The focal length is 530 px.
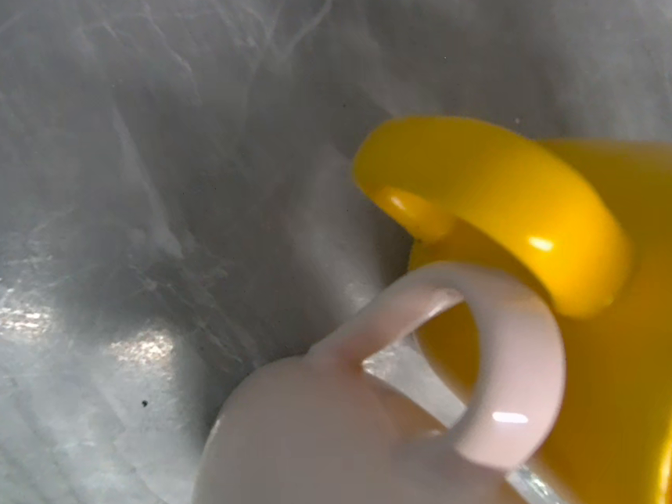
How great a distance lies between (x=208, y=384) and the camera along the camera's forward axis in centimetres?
16.2

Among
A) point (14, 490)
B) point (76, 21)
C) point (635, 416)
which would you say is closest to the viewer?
point (635, 416)

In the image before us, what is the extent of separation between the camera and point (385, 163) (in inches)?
4.49

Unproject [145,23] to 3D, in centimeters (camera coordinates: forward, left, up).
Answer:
(13.4, 5.1, 5.7)

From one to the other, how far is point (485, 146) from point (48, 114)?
0.357 feet

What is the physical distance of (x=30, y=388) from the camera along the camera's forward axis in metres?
0.145

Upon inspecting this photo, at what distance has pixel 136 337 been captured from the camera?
15.2 centimetres

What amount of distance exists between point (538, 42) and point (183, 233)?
0.394 feet

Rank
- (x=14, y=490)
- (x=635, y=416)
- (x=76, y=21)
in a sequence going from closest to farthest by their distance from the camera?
(x=635, y=416), (x=76, y=21), (x=14, y=490)

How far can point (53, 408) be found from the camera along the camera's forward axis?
0.488ft

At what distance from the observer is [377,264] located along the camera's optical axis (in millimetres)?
171

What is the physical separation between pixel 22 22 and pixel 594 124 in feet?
0.565

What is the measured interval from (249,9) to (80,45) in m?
0.045

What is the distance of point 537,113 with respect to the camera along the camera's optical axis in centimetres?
17.5

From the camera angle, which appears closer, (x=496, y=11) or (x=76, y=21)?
(x=76, y=21)

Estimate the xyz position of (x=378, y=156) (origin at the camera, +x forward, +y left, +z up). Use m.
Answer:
(0.117, -0.008, 0.020)

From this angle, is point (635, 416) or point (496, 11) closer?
point (635, 416)

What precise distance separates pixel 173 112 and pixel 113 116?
0.053 ft

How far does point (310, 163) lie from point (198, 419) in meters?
0.083

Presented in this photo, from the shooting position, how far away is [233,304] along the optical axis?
15.9 cm

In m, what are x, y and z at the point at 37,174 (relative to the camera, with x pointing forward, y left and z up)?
(0.133, 0.082, 0.020)

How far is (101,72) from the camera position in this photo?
13.3 centimetres

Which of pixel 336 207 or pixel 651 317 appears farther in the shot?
pixel 336 207
